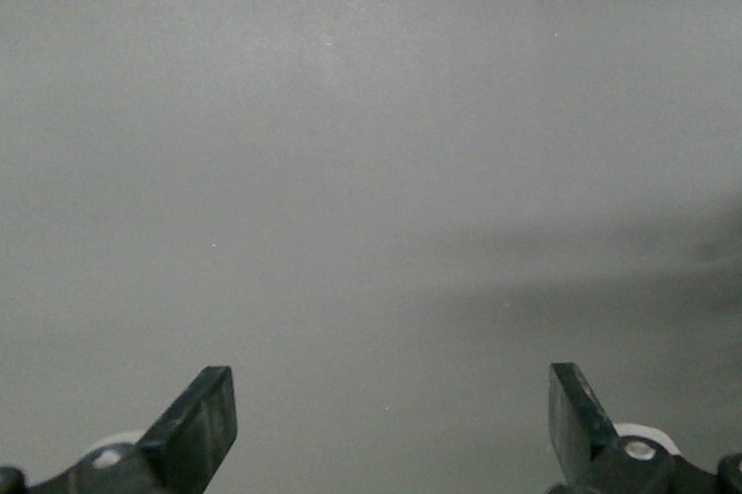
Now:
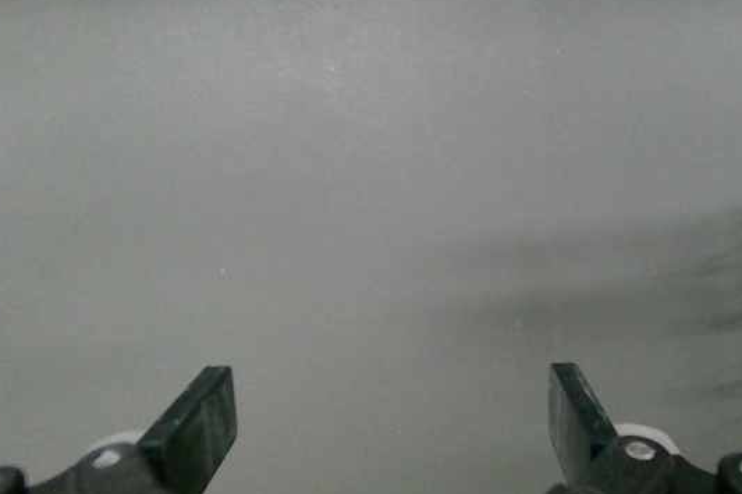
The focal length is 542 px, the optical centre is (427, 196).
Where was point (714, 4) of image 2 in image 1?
out of view
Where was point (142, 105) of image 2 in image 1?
[135, 75]
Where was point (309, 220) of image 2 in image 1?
[302, 196]
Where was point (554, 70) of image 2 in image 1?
[552, 53]
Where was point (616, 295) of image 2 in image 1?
[604, 280]
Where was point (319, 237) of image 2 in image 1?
[311, 213]
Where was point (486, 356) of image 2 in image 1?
[474, 337]
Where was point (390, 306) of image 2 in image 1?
[380, 285]
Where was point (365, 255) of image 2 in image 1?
[357, 233]
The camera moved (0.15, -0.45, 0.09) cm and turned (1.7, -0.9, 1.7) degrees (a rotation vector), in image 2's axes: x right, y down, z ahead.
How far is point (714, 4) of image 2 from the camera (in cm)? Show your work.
In image 1: out of view, so can't triangulate
Depth ≈ 53.8 cm
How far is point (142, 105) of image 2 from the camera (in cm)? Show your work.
In image 1: (135, 75)
Lens distortion: small
With the camera's turn undone = (135, 75) rotated by (-1.7, 0.9, -1.7) degrees = (144, 101)
Parallax in y = 101 − 105 = -4 px, too small to triangulate
Depth ≈ 56.8 cm
